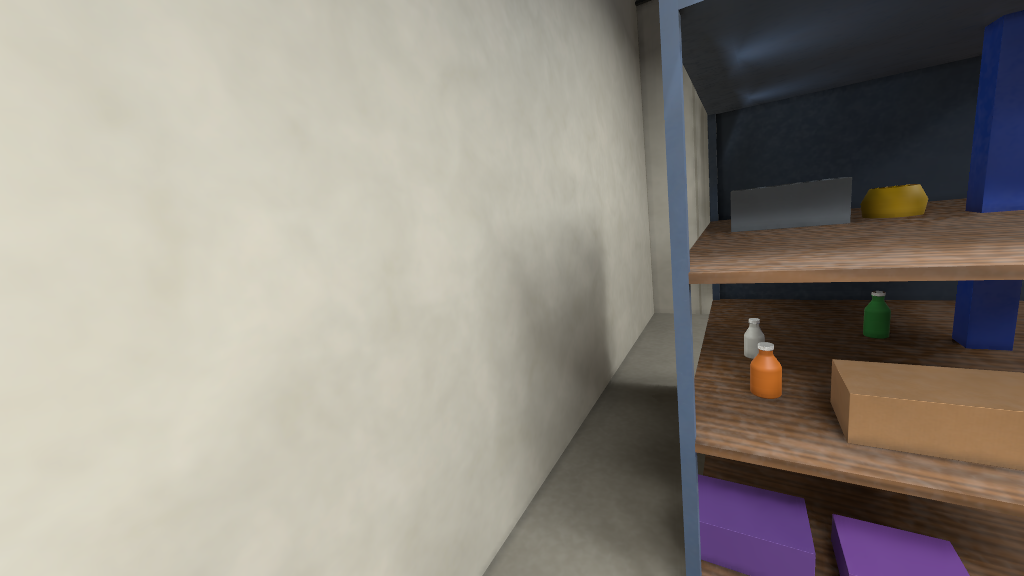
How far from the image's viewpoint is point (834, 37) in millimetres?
1455

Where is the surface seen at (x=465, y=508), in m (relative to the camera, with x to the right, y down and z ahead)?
(-0.211, 1.001, 1.696)

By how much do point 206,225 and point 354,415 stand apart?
0.686 metres

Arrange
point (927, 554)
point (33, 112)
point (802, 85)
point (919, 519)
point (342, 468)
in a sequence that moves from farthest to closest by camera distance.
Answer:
point (802, 85), point (919, 519), point (927, 554), point (342, 468), point (33, 112)

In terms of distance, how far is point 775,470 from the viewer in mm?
2092

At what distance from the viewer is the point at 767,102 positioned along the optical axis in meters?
2.534

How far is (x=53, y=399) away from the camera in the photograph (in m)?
0.685

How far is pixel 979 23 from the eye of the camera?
1.519m

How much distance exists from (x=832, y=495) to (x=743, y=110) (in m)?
2.404

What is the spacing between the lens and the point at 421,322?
4.833 feet

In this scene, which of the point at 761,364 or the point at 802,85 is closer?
the point at 761,364

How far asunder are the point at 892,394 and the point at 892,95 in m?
2.136

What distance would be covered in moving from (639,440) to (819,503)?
100.5 cm

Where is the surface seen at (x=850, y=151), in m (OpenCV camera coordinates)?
(2.166, -0.873, 2.391)

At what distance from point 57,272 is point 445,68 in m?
1.409

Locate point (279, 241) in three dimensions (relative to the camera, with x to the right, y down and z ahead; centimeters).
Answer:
(-63.6, -12.7, 102.2)

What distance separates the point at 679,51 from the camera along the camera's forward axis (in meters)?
1.083

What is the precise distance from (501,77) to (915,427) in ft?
7.149

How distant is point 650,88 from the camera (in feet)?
15.603

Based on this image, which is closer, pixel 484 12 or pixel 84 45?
pixel 84 45

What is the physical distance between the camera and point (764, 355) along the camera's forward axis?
1.534m

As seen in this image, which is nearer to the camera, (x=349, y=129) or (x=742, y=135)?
(x=349, y=129)

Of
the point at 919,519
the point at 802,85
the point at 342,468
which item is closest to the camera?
the point at 342,468
